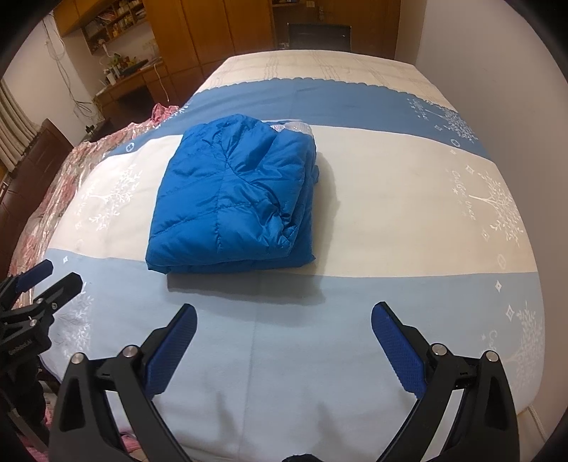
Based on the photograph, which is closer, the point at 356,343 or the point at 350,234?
the point at 356,343

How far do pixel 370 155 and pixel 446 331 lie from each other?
1.064 feet

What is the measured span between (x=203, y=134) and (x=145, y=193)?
190 millimetres

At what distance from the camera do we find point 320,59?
25.95 inches

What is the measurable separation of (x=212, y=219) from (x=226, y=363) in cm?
16.8

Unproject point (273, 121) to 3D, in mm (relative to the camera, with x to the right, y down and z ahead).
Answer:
(-22, -270, 434)

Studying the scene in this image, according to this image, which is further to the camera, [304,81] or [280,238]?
[304,81]

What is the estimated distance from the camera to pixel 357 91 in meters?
0.492

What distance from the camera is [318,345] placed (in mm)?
227

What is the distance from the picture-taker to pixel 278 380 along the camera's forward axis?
21.0cm

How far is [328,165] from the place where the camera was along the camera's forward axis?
0.356 m

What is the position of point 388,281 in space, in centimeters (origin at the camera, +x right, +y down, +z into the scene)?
(13.7, 5.2, 25.6)

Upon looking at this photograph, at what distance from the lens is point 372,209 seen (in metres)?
0.309

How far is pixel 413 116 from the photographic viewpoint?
42.8 cm

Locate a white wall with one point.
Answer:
[514, 89]

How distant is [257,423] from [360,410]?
0.120m

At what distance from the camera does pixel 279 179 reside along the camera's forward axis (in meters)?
0.229

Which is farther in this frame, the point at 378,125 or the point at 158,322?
the point at 378,125
